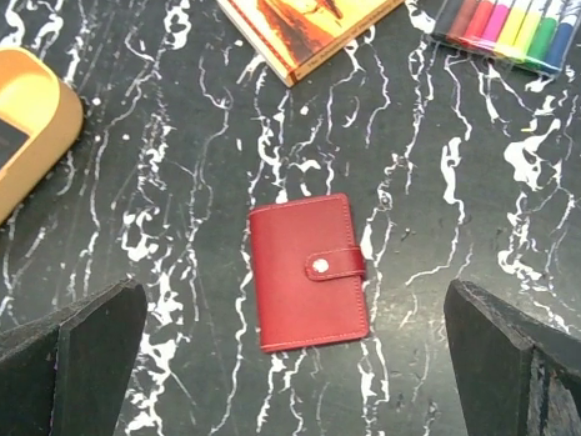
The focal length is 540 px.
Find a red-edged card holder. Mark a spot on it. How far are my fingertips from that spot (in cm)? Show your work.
Where the fingertips would meet: pixel (290, 292), depth ≈ 14.9 cm
Red-edged card holder: pixel (309, 265), depth ≈ 38.4 cm
Ahead = object depth - fingertip depth = 38.4 - 14.9 = 23.5 cm
Right of the fingertips ≈ 0.1 cm
Down from the fingertips ≈ 0.9 cm
Total distance = sqrt(ahead^2 + right^2 + down^2) = sqrt(23.5^2 + 0.1^2 + 0.9^2) = 23.5 cm
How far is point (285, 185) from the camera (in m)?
0.42
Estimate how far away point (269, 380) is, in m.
0.39
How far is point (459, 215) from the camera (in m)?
0.40
